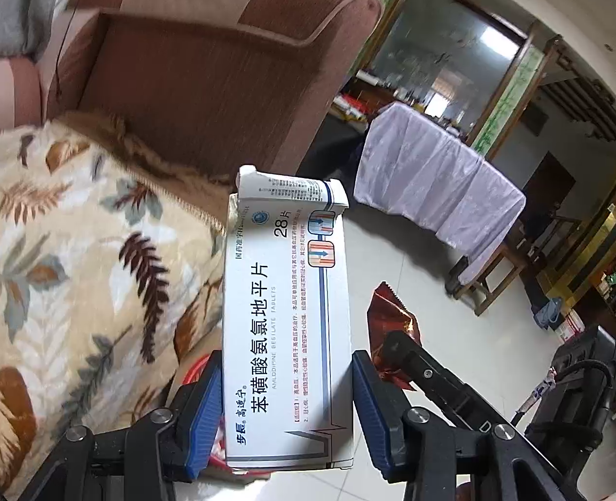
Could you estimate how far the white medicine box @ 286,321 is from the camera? approx. 11.0 cm
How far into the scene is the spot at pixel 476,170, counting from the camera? approx. 139.6 cm
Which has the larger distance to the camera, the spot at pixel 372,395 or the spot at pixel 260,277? the spot at pixel 260,277
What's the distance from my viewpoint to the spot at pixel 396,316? approx. 19.9 cm
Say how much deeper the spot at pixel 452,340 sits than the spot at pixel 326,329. approx. 126.3 cm
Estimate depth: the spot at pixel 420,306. approx. 146.3 cm
